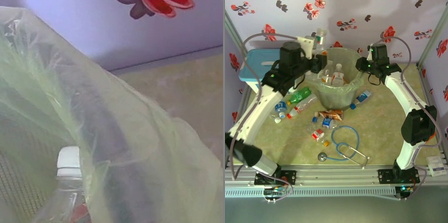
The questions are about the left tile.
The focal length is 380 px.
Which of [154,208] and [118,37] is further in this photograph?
[118,37]

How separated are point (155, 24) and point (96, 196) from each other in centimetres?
38.4

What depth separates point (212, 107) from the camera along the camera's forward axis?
15.64 inches

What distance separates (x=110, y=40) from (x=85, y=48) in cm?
4.1

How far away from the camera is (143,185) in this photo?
7.0cm

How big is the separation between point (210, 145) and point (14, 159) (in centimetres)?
21.6

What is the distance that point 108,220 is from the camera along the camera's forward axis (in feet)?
0.225

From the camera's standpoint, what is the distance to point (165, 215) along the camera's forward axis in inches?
2.71

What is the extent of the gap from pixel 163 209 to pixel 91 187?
0.57 inches

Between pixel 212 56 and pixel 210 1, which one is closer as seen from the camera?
pixel 210 1

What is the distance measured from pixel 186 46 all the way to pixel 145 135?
0.395m

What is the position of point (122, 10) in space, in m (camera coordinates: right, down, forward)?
(0.013, -0.110, 0.423)

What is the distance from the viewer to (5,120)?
0.212m

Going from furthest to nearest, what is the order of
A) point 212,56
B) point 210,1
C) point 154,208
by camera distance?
point 212,56 > point 210,1 > point 154,208

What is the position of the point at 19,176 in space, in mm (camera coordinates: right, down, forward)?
(-56, 40, 238)

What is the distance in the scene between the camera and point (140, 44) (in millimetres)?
471

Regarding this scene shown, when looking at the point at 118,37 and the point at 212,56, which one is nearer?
the point at 212,56

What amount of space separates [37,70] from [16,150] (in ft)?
0.483

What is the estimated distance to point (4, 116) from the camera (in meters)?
0.209

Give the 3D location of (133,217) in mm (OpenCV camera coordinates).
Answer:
(4, 19, 68)

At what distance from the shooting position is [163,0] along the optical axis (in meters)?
0.399

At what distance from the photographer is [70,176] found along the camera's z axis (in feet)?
0.738

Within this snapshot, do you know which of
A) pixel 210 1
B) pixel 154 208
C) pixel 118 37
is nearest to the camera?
pixel 154 208
